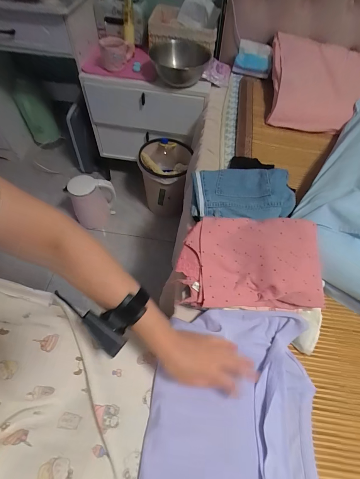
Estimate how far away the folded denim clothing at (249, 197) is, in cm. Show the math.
Edge pixels: (192, 194), (294, 194)
Real span ≈ 25.1 cm
Apparent span = 294 - 192 = 102 px
Focal length ≈ 250 px
Distance = focal length × real span / apparent span = 250 × 25.1 / 102 = 61.5 cm
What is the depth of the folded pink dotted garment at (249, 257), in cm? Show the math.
Edge pixels: (176, 264), (321, 266)
Real span ≈ 29.1 cm
Apparent span = √((321 - 176)² + (266 - 264)²) = 145 px
Distance = focal length × real span / apparent span = 250 × 29.1 / 145 = 50.2 cm
